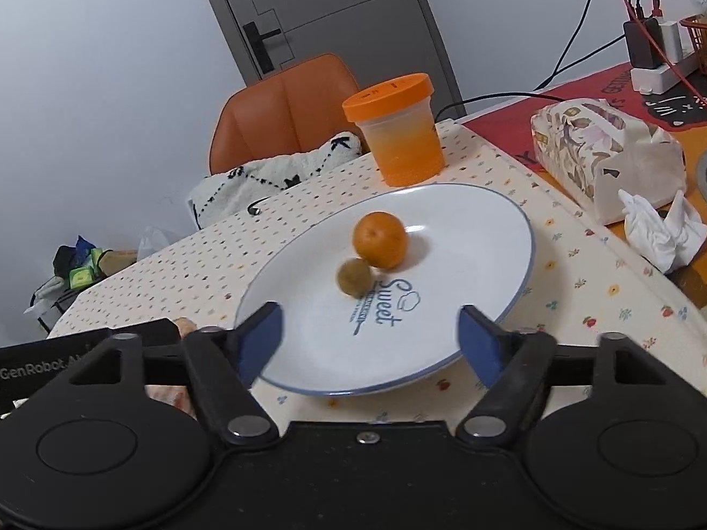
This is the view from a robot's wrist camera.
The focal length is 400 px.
Operator: Of the statements the orange-lidded jar is nearer or the blurred olive-green fruit seen at (354, 276) is nearer, regarding closeness to the lens, which one is an error?
Robot: The orange-lidded jar is nearer.
Operator: In a frame centered on the floral tissue pack with image x pointing right, is the x coordinate of the blurred olive-green fruit seen at (354, 276) negative or positive?
Robot: Negative.
Operator: Moving the orange-lidded jar and the blurred olive-green fruit seen at (354, 276) only sideways so that one eclipses the other as seen from the camera, which gets eclipsed, the orange-lidded jar or the blurred olive-green fruit seen at (354, 276)?
Robot: The orange-lidded jar.
Operator: From the camera's view, a person staring at the floral tissue pack hears 'look at the orange-lidded jar'. Which way do they turn, right or left?
Robot: Left.
Operator: If fog creeps into the image from the top edge, which of the floral tissue pack or the blurred olive-green fruit seen at (354, 276) is swallowed first?
Robot: The floral tissue pack.
